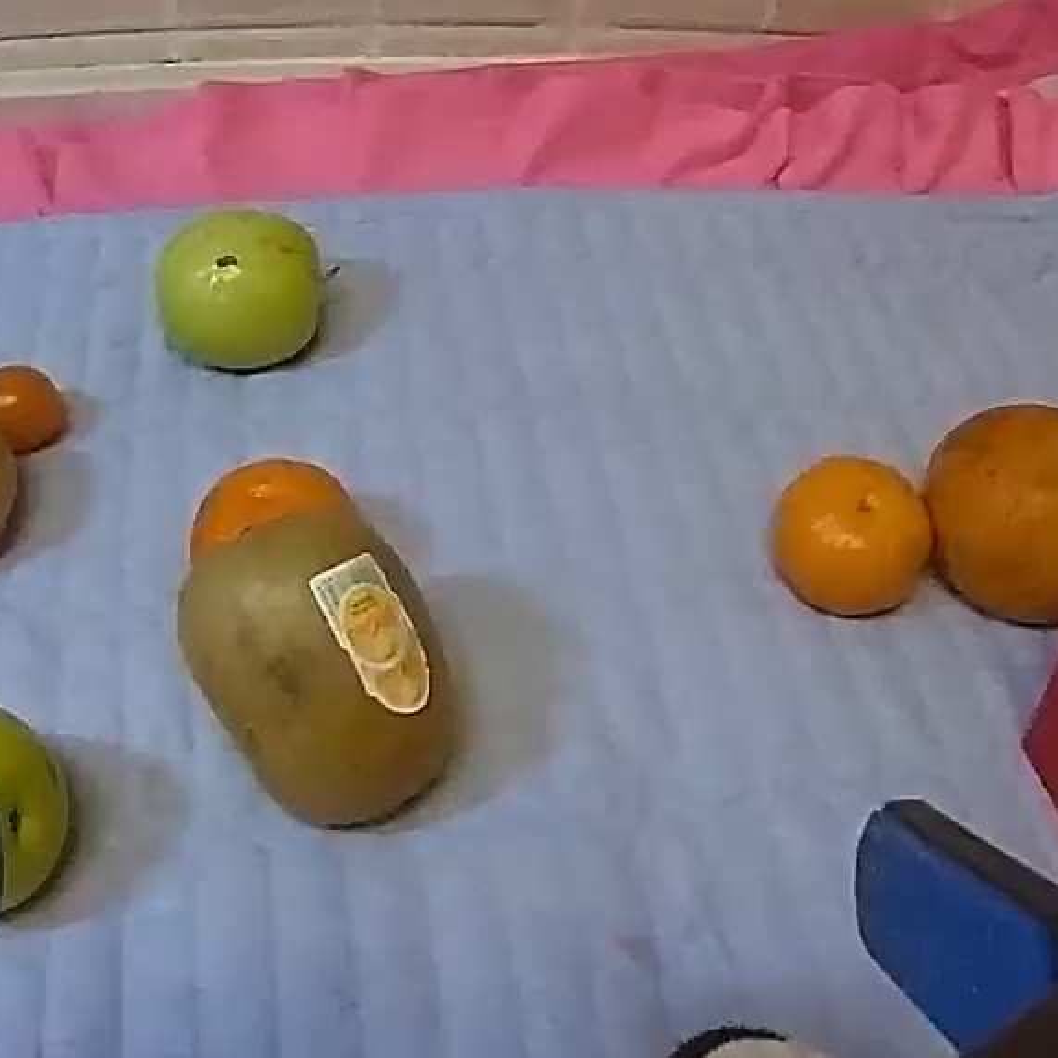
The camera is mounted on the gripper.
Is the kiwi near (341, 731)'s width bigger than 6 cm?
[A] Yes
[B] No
B
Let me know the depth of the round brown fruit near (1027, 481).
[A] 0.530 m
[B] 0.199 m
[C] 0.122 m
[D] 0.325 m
D
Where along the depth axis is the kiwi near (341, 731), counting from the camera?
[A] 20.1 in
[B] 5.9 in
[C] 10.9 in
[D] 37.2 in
C
